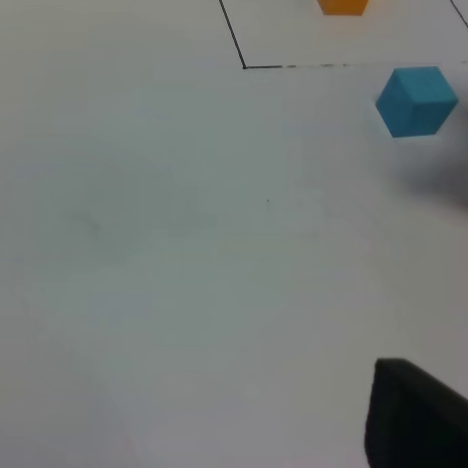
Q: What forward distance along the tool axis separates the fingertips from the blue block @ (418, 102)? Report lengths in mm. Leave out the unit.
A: 361
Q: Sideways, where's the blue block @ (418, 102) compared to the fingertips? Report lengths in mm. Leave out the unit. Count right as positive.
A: +195
